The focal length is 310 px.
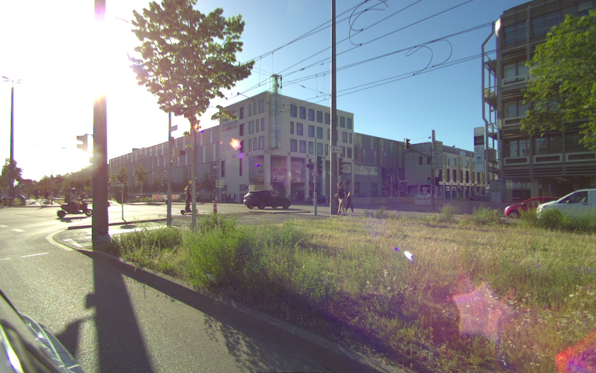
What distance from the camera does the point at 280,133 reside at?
61916 mm

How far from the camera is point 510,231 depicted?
9.98m

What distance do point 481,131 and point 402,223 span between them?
2894 cm

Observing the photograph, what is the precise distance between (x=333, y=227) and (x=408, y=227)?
3043 millimetres

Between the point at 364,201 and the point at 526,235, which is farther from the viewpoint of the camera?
the point at 364,201

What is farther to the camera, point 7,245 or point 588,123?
point 588,123

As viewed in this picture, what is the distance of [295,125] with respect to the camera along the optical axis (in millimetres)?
64630

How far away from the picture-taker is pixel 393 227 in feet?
37.4

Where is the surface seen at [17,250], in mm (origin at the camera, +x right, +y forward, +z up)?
(-7084, 7945, -1631)

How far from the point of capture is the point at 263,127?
60.2m

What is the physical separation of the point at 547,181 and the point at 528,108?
37.5ft

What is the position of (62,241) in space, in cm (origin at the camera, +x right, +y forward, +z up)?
(-690, 927, -163)

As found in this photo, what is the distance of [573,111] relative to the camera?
79.8ft

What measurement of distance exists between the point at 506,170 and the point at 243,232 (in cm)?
3319

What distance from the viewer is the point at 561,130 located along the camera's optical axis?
98.4 feet

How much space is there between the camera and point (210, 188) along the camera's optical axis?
69.8 meters

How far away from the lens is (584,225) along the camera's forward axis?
414 inches

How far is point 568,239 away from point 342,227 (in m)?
6.24

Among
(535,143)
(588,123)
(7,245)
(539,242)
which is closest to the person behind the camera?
(539,242)

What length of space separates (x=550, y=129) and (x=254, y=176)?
46.2 meters

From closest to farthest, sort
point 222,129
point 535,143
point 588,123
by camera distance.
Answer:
point 588,123 < point 535,143 < point 222,129

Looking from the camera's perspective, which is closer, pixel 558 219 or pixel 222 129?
pixel 558 219

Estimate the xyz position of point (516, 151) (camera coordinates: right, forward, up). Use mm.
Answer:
(26856, 37184, 3971)
